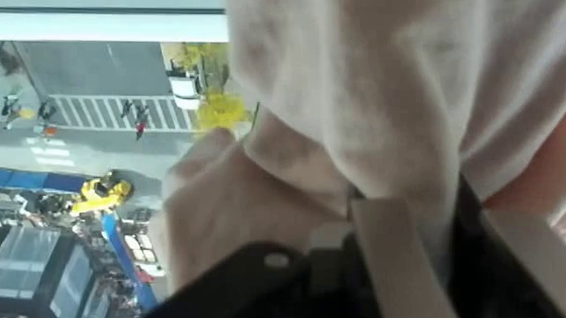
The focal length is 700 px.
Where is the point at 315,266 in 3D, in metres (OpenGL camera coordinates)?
(0.005, -0.018, -0.120)

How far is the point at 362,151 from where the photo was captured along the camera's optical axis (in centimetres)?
12.7

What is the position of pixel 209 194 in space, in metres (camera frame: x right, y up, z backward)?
(-0.018, -0.009, -0.172)

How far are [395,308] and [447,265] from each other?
0.156ft

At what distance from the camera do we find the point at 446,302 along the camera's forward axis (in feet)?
0.329

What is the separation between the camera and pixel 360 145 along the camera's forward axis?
0.127m

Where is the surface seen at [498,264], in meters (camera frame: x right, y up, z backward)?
(0.038, -0.019, -0.125)

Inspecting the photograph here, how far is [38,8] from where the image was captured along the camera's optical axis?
1.725m

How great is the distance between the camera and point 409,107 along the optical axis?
0.405 feet

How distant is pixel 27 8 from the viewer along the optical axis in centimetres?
173.0

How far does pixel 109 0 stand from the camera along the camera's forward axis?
1673 millimetres

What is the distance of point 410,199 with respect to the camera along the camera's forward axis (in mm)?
129

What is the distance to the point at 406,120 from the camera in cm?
12.4

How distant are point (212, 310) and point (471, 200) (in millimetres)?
69
